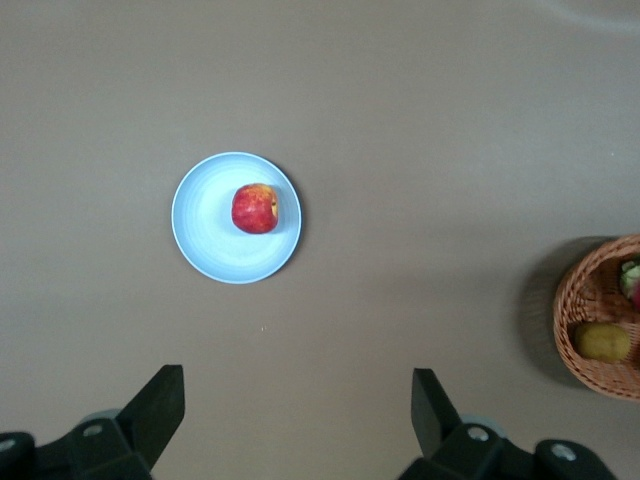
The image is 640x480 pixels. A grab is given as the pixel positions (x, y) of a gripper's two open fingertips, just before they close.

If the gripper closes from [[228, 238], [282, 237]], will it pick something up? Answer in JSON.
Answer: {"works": false, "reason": "slips"}

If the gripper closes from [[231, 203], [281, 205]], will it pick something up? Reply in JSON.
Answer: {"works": true}

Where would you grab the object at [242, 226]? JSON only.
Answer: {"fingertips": [[228, 209], [284, 209]]}

